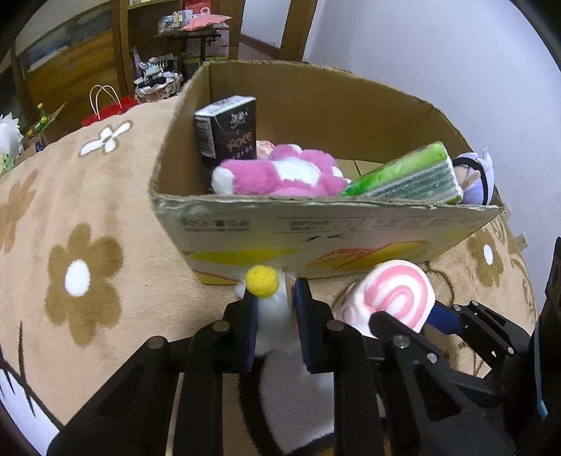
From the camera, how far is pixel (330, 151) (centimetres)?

23.3 centimetres.

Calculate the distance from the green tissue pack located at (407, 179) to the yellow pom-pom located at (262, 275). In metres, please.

0.087 metres.

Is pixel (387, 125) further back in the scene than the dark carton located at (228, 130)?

Yes.

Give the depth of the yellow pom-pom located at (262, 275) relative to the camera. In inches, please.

4.0 inches.

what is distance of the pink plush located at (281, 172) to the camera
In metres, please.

0.129 metres.

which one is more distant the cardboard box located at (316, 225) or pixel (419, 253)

Pixel (419, 253).

